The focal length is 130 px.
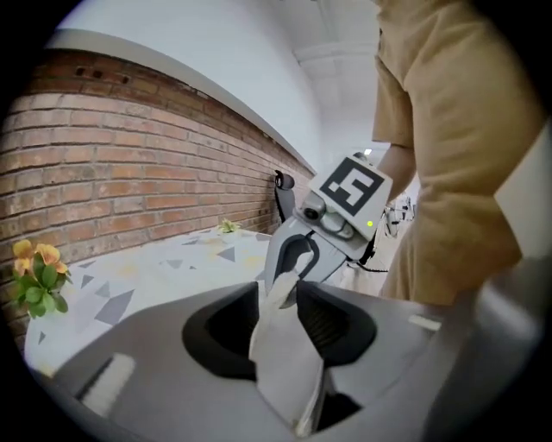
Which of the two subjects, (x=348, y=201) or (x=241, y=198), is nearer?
(x=348, y=201)

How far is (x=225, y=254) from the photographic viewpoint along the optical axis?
37.6 cm

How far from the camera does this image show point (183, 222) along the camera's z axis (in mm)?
500

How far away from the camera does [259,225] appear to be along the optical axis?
3.483 feet

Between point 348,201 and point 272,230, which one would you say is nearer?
point 348,201

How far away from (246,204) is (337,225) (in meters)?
0.813

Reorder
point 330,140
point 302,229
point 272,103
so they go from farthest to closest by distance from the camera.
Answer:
point 330,140
point 272,103
point 302,229

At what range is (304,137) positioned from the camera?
1.490 m

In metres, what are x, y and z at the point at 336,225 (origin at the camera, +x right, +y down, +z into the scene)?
(0.065, 0.007, 0.136)

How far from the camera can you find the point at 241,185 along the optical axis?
32.12 inches

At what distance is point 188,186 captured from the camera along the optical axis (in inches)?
19.84

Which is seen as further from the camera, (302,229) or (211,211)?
(211,211)

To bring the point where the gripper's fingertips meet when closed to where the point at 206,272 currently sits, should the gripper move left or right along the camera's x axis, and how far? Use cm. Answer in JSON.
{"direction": "left", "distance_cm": 17.8}

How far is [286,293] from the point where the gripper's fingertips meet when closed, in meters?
0.036

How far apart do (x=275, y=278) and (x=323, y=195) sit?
0.368 ft

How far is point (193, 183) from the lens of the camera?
52.3 cm

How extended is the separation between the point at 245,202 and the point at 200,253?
1.834 ft

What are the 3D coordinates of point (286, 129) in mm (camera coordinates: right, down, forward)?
(78, -800, 1012)

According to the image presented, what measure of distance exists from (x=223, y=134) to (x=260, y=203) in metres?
0.569

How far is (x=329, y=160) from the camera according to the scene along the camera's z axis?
8.294ft

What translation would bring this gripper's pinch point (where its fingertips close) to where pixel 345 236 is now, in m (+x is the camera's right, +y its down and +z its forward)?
(0.066, -0.035, 0.022)

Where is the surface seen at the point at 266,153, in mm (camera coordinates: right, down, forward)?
(-100, -556, 1020)

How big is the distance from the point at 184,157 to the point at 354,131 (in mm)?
2991

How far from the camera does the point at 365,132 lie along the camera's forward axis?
201.4 centimetres

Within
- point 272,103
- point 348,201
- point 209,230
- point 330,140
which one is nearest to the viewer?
point 348,201

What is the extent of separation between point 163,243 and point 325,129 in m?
3.200

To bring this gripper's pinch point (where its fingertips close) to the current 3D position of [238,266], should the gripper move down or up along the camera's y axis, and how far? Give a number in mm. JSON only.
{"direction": "down", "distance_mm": 69}
